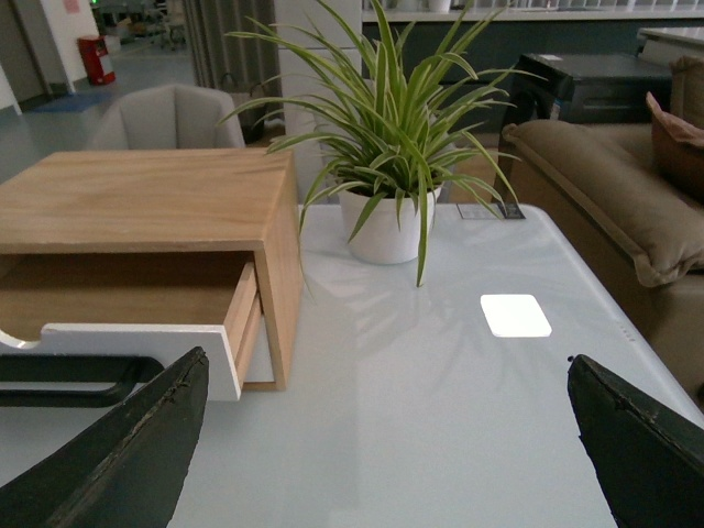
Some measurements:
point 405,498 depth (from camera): 41.8 cm
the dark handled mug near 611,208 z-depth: no dark handled mug in this image
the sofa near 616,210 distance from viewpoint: 110.5 cm
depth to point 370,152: 65.8 cm
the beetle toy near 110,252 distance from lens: no beetle toy visible
